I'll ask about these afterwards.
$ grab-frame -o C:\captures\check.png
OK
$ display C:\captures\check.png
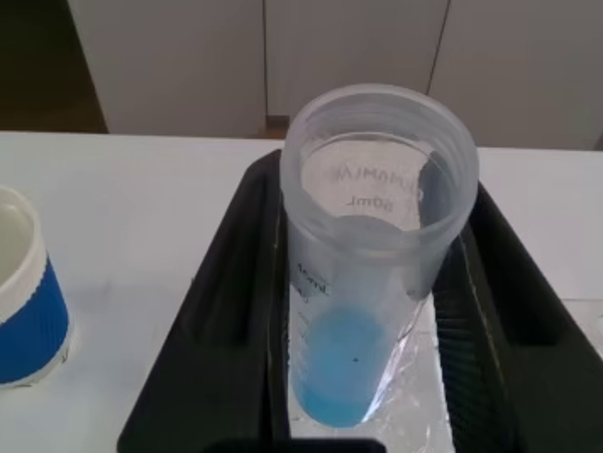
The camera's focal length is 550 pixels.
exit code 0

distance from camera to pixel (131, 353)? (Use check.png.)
Approximately 31.2 cm.
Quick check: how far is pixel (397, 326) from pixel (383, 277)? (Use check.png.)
Best guess: 2.1 cm.
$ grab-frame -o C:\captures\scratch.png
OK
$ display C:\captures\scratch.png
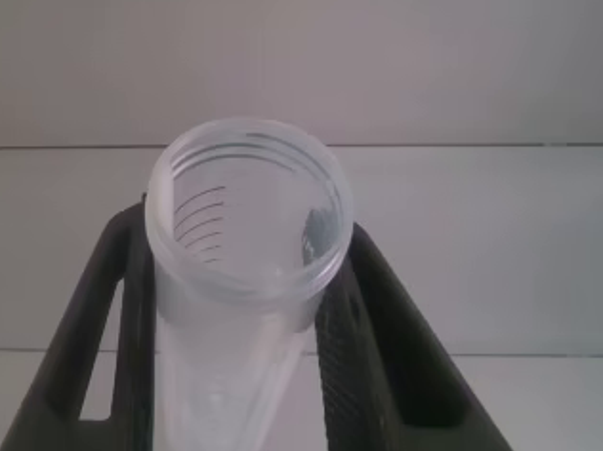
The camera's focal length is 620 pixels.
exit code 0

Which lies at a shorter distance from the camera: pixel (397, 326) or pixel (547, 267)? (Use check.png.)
Pixel (397, 326) is in front.
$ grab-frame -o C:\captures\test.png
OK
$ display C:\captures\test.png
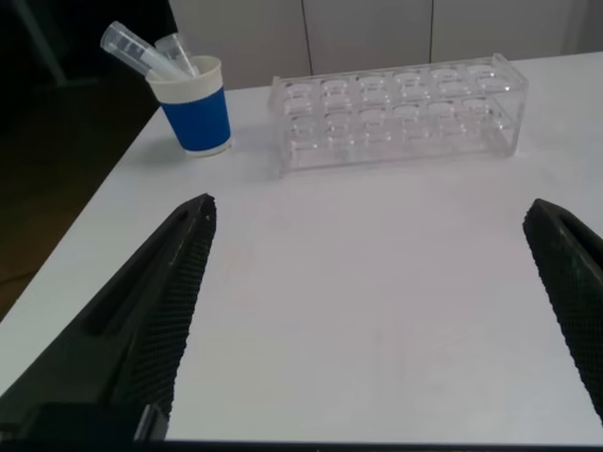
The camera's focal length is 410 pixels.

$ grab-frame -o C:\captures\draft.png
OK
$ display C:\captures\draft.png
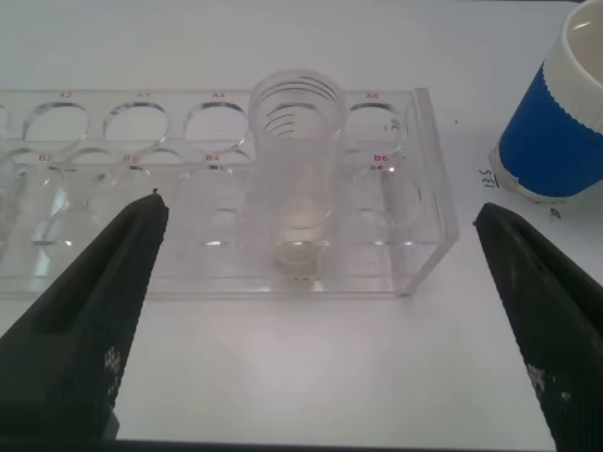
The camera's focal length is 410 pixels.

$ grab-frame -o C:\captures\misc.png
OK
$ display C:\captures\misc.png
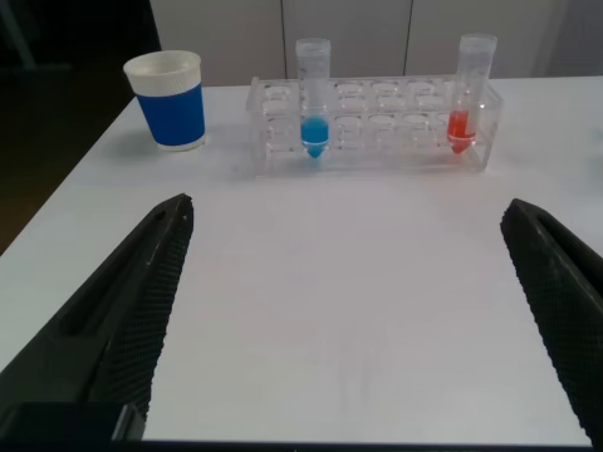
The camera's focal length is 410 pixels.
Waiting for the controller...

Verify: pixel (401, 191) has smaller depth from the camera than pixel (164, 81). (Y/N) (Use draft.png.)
Y
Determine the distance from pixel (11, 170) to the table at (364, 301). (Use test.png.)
Estimated: 257.5 cm.
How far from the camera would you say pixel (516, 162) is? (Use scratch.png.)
It's about 130.6 cm away.
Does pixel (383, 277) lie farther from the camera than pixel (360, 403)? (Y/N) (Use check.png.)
N
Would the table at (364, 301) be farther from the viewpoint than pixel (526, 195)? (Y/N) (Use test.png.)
N
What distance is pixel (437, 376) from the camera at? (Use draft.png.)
Around 20.8 cm.
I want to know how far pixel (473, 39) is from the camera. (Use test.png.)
Somewhere near 117.7 cm.
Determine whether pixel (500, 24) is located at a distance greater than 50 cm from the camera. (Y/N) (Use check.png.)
Y
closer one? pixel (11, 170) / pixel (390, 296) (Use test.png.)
That would be pixel (390, 296).
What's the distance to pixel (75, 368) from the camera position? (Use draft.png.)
Roughly 7.1 cm from the viewpoint.
